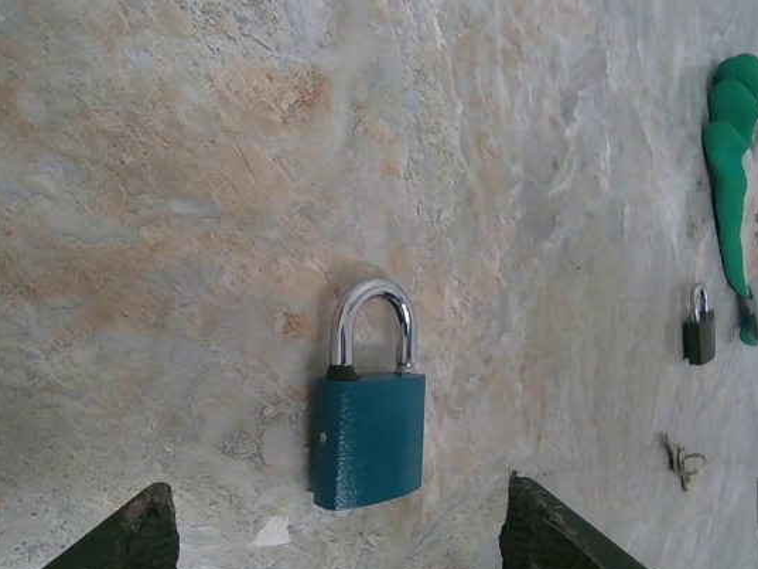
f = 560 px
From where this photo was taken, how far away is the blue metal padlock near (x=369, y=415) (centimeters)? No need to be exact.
15

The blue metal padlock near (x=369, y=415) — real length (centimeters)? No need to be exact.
6

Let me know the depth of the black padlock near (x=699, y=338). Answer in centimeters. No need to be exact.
35

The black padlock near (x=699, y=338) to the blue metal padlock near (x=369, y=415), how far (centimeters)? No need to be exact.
30

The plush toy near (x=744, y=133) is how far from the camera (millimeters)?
362

